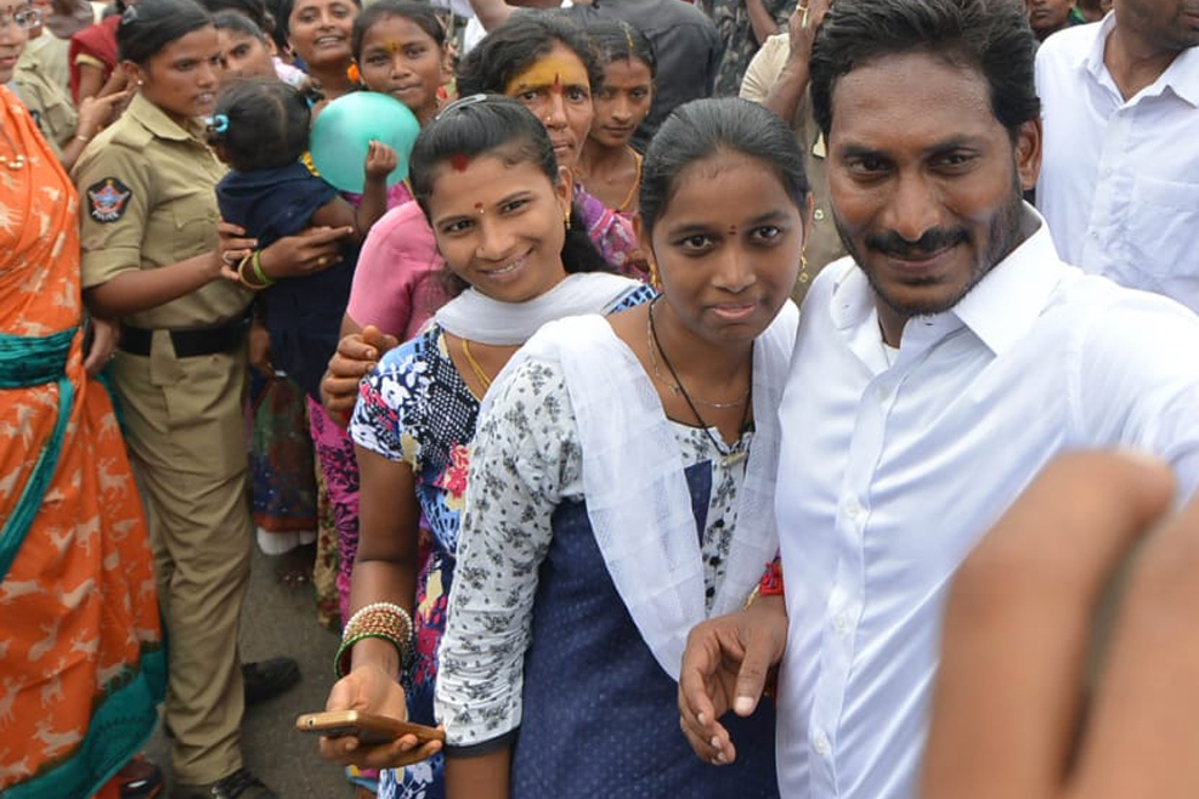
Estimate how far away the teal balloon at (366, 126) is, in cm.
280.1
